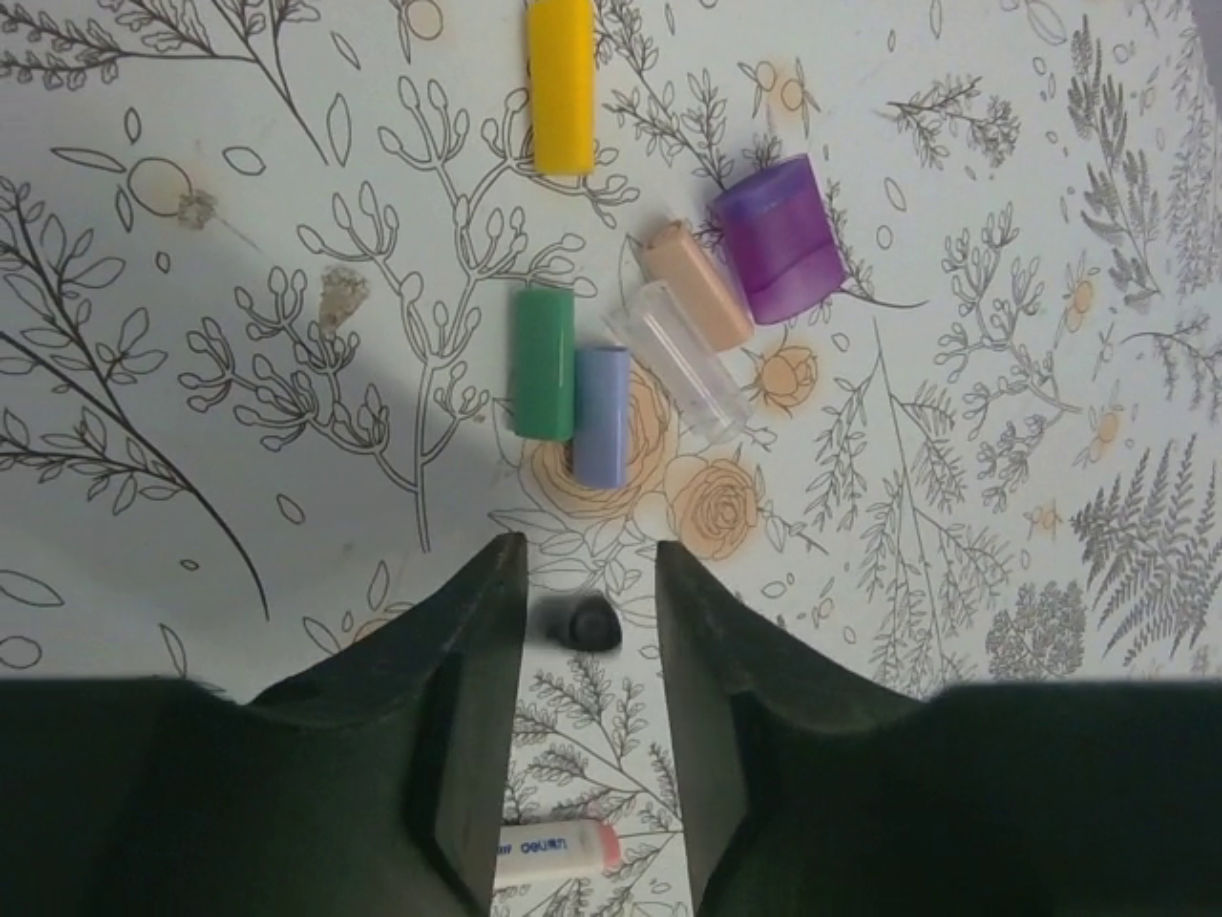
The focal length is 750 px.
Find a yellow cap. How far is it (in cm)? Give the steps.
Location: (564, 86)
Opposite edges: (529, 87), (594, 87)
Span in the image = 594 - 529 = 65 px
True span ≈ 1.3 cm
Distance from the camera = focal length · true span / span in the image = 750 · 1.3 / 65 = 15.0 cm
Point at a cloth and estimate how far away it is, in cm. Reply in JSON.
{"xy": [231, 480], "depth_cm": 13.5}
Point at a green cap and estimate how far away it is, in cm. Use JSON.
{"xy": [545, 362], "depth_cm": 15.0}
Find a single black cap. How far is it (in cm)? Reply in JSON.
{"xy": [577, 623], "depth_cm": 17.6}
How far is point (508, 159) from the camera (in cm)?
14.7
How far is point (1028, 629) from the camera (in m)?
0.28
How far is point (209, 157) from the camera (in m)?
0.12
